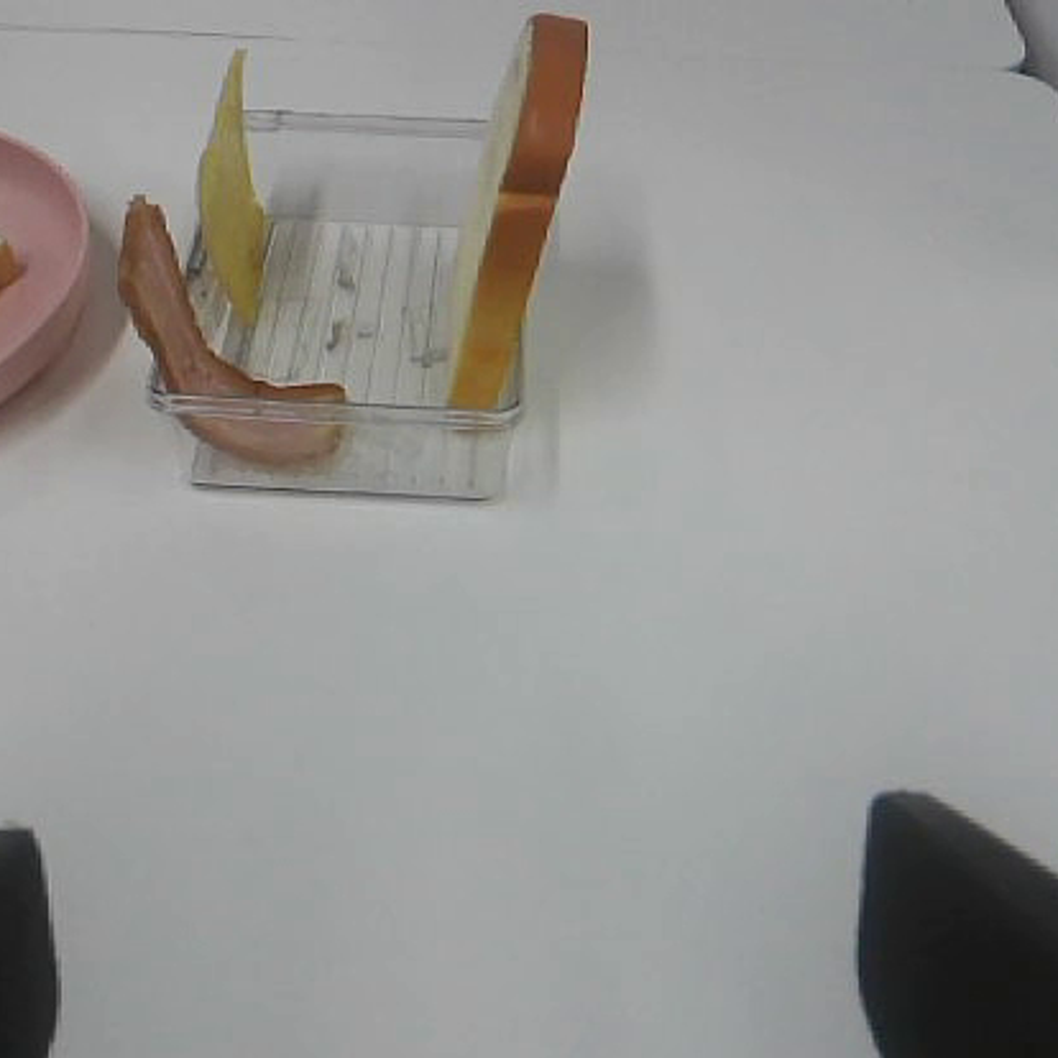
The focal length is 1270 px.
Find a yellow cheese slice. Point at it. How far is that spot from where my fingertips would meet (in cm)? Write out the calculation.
Where the fingertips would meet: at (439, 899), depth ≈ 12.0 cm
Yellow cheese slice: at (228, 210), depth ≈ 52.3 cm
Forward = object depth − fingertip depth = 52.3 − 12.0 = 40.3 cm
Right of the fingertips ≈ -8.5 cm
Down from the fingertips ≈ -17.7 cm
Distance = √(forward² + right² + down²) = √(40.3² + (-8.5)² + (-17.7)²) = 44.8 cm
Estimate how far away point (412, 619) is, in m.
0.44
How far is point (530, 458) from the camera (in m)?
0.49
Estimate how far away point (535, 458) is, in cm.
49.5
